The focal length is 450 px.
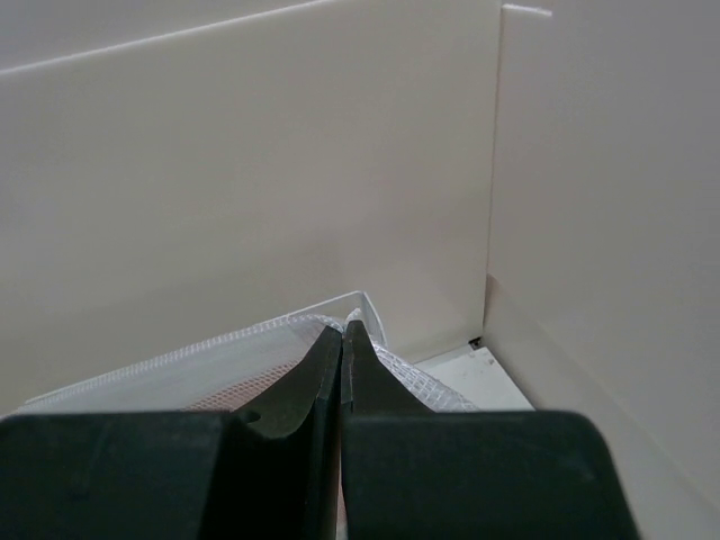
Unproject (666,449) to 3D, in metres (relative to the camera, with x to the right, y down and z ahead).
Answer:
(0.301, 0.174, 0.435)

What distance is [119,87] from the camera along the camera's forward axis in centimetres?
38.5

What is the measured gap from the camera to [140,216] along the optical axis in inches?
17.98

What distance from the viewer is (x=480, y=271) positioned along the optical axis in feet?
2.25

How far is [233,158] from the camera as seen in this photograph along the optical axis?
455 millimetres

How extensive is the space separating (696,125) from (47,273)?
59.4cm

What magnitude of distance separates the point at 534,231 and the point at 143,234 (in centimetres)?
44.7

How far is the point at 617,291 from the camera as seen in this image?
437mm

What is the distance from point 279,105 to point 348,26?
98mm

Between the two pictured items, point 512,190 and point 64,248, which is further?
point 512,190

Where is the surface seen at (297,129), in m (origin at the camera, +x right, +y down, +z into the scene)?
(-0.067, -0.149, 0.461)

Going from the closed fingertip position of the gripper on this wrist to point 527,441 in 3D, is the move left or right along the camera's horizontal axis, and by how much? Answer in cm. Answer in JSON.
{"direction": "right", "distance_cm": 1.7}

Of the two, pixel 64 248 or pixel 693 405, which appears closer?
pixel 693 405

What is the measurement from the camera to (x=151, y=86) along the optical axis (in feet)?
1.29

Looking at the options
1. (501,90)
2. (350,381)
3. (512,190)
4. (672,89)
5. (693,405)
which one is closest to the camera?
(350,381)

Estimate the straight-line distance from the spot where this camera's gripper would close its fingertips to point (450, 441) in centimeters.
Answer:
11.8

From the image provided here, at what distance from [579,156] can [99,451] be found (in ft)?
1.56

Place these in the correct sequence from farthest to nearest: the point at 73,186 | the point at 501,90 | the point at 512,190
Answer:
the point at 512,190 → the point at 501,90 → the point at 73,186

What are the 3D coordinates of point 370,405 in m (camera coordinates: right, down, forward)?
(0.001, 0.023, 0.078)

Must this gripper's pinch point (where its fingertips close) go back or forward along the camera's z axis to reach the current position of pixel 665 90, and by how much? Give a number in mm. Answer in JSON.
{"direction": "forward", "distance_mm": 177}

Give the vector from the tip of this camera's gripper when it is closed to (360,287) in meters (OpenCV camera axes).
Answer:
(0.003, 0.000, 0.471)

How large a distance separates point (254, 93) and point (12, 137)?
0.693 ft

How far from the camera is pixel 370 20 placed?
42.2 centimetres

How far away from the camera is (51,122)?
1.254 feet

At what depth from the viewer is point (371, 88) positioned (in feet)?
1.51

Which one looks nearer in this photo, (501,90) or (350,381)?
(350,381)

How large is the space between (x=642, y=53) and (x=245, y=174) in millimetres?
368
